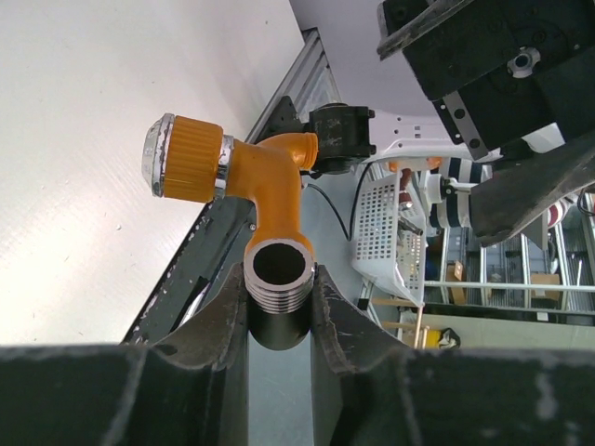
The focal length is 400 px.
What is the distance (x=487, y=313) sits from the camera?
4215 mm

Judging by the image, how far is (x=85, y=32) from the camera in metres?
0.338

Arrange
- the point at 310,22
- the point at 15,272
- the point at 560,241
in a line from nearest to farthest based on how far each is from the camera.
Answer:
1. the point at 15,272
2. the point at 310,22
3. the point at 560,241

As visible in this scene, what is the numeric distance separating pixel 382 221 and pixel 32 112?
2.223 ft

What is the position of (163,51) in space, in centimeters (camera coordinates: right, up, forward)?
(-14.2, 18.1, 41.7)

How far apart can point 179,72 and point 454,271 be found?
426.7 centimetres

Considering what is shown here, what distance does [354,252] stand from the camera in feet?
2.857

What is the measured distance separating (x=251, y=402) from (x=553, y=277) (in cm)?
425.0

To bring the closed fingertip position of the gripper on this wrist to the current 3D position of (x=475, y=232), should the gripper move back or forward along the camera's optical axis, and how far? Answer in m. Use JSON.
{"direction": "forward", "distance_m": 0.032}

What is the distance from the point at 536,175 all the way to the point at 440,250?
14.489 feet

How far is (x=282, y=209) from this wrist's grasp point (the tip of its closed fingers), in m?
0.029

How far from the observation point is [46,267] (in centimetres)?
30.1

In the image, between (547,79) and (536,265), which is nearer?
(547,79)

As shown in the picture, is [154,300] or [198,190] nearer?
[198,190]

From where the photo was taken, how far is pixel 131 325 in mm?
370

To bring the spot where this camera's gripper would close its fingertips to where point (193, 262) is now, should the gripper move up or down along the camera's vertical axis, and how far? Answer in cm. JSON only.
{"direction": "down", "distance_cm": 2.6}

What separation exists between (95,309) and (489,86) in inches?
13.32

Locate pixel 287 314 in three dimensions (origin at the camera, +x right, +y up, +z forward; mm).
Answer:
(-3, -28, 123)

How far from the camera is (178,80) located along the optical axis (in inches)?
17.08

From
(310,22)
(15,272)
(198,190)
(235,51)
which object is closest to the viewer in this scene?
(198,190)

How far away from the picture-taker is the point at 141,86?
390mm

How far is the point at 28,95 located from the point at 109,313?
189 millimetres

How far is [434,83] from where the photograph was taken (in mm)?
222

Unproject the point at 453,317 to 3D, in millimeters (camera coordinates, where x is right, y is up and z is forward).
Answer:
(1692, -1029, 4373)

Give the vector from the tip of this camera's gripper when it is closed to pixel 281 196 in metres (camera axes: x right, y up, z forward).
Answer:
(-0.002, 0.030, 0.021)

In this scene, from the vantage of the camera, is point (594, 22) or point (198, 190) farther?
point (594, 22)

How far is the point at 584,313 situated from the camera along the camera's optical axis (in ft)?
12.571
